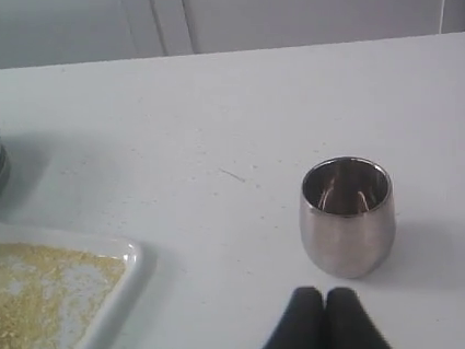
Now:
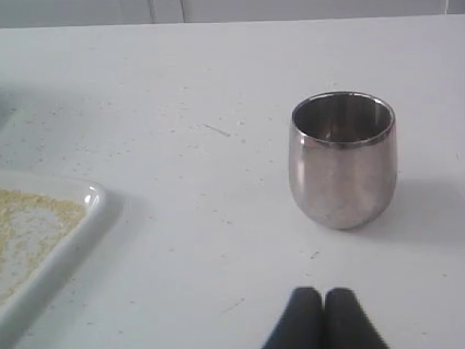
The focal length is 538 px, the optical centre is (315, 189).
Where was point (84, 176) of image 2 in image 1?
[119, 230]
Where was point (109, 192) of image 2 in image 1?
[144, 246]
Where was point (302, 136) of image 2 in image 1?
[310, 207]
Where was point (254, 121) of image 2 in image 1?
[265, 165]
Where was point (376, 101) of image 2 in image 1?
[376, 167]
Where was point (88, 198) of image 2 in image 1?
[127, 255]
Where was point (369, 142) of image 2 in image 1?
[369, 212]
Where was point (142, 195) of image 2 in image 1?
[172, 247]
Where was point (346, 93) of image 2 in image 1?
[348, 158]
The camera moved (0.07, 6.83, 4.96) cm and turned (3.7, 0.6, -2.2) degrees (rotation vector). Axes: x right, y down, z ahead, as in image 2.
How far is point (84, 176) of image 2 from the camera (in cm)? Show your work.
In image 1: (119, 230)
Lens distortion: small
Corrected for the turn = (119, 230) rotated by (-3.7, -0.6, 2.2) degrees = (109, 258)
Disparity in y = 258 − 176 = 82 px
Pixels from centre = 258 − 189 = 69 px
Depth = (focal length × move down − pixels from centre × move ahead) / disparity = (538 × 6.83 − 69 × 4.96) / 82 = (3674.54 − 342.24) / 82 = 3332.3 / 82 = 40.6 cm
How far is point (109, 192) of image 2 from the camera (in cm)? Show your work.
In image 1: (144, 246)
Lens distortion: small
Corrected for the turn = (144, 246) rotated by (-3.7, -0.6, 2.2) degrees = (134, 275)
Disparity in y = 275 − 192 = 83 px
Pixels from centre = 275 − 189 = 86 px
Depth = (focal length × move down − pixels from centre × move ahead) / disparity = (538 × 6.83 − 86 × 4.96) / 83 = (3674.54 − 426.56) / 83 = 3247.98 / 83 = 39.1 cm
